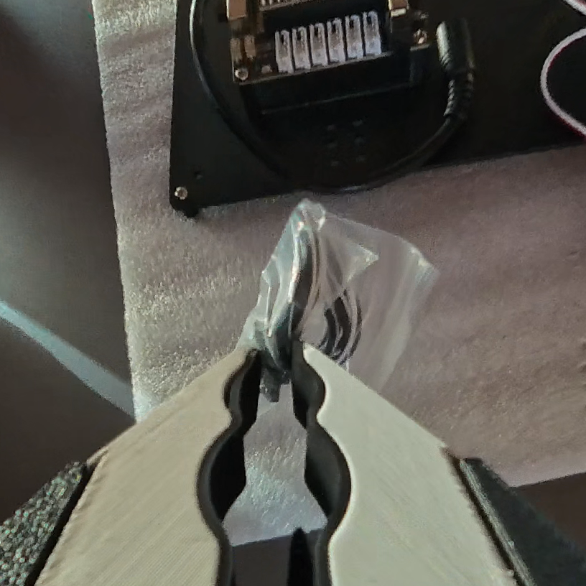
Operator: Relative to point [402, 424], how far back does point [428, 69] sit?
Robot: 12.9 cm
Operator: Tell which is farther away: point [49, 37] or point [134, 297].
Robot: Point [49, 37]
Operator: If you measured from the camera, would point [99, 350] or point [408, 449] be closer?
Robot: Point [408, 449]
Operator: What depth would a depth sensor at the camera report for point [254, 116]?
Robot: 23.8 cm
